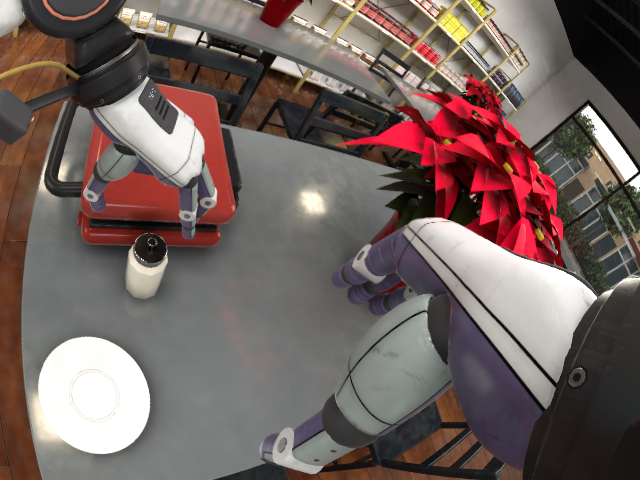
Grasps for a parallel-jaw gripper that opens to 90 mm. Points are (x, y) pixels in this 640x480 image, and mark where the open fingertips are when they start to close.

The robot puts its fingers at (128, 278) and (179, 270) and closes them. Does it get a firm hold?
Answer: No

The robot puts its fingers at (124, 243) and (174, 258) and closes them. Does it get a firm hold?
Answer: Yes

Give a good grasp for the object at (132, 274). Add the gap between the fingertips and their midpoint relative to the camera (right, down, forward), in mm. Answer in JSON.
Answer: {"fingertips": [[124, 249], [171, 263]], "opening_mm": 64, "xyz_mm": [-214, 21, 353]}

